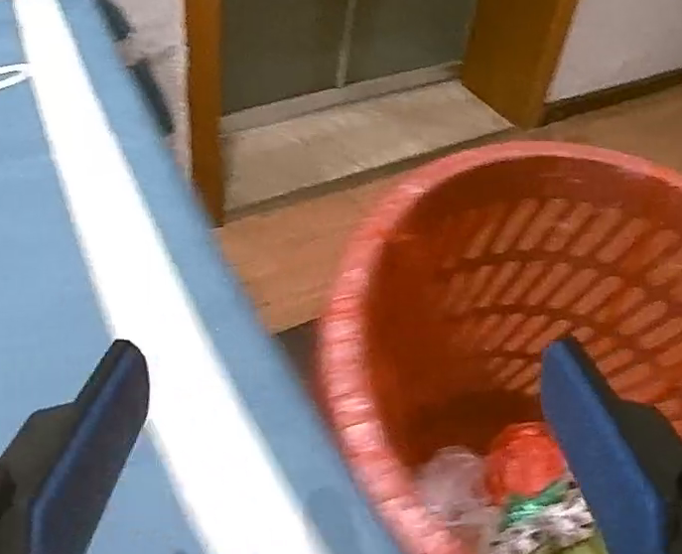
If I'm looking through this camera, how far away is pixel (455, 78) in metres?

1.78 m from the camera.

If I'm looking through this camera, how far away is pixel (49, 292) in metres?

0.21 m from the camera.

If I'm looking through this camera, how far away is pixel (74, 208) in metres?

0.24 m from the camera.

